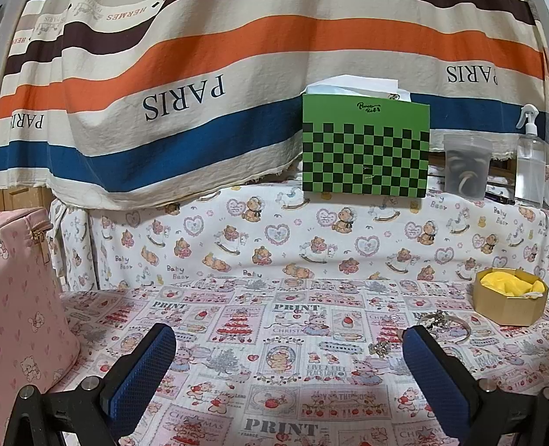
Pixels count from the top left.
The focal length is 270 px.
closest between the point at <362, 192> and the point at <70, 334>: The point at <70, 334>
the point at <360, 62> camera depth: 389 mm
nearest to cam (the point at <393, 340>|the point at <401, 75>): The point at <393, 340>
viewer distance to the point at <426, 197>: 353 mm
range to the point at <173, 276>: 430 mm
